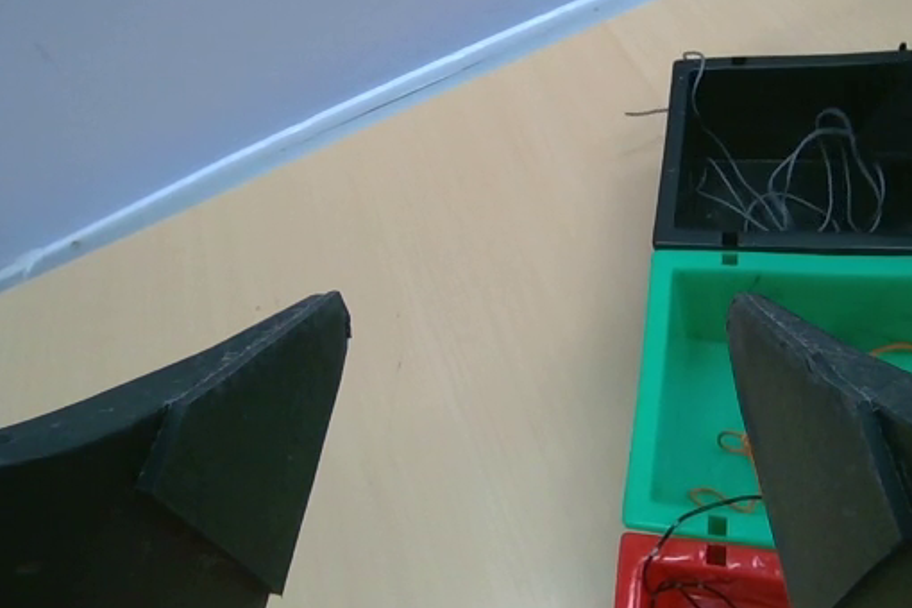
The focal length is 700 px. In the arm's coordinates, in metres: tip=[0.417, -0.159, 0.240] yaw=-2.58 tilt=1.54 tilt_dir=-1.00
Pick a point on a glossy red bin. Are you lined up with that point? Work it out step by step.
Glossy red bin: at (746, 573)
Where the gripper would land if lowered vertically: (631, 497)
Error right in the picture: about 0.038 m
Error up in the picture: about -0.028 m
Picture right, in the arm's axes = (cos(yaw), sin(yaw)) = (cos(-2.58), sin(-2.58)) = (-0.846, -0.533)
Picture up, in the arm's axes = (-sin(yaw), cos(yaw)) = (0.533, -0.846)
Move = error right * picture right + error up * picture up = 0.038 * (-0.846, -0.533) + (-0.028) * (0.533, -0.846) = (-0.047, 0.003) m
Goal = tip + move = (0.417, -0.159) + (-0.047, 0.003) = (0.370, -0.156) m
Distance to move = sqrt((-0.047)^2 + 0.003^2) = 0.047 m
Lined up (within 0.02 m)? 0.047 >= 0.02, so no
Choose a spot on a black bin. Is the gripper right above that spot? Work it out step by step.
Black bin: at (759, 102)
Where the gripper would land if lowered vertically: (631, 497)
Error right in the picture: about 0.081 m
Error up in the picture: about 0.209 m
Picture right, in the arm's axes = (cos(yaw), sin(yaw)) = (cos(-2.58), sin(-2.58)) = (-0.846, -0.533)
Picture up, in the arm's axes = (-sin(yaw), cos(yaw)) = (0.533, -0.846)
Move = error right * picture right + error up * picture up = 0.081 * (-0.846, -0.533) + 0.209 * (0.533, -0.846) = (0.043, -0.220) m
Goal = tip + move = (0.417, -0.159) + (0.043, -0.220) = (0.460, -0.379) m
Distance to move = sqrt(0.043^2 + (-0.220)^2) = 0.224 m
Lined up (within 0.02 m)? 0.224 >= 0.02, so no
